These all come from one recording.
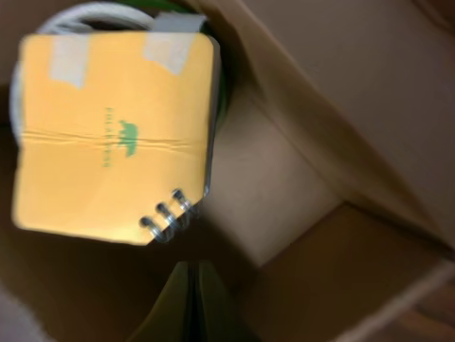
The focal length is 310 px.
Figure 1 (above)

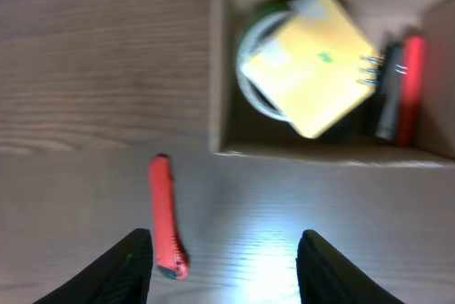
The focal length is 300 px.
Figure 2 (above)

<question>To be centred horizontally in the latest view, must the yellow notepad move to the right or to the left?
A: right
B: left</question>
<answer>B: left</answer>
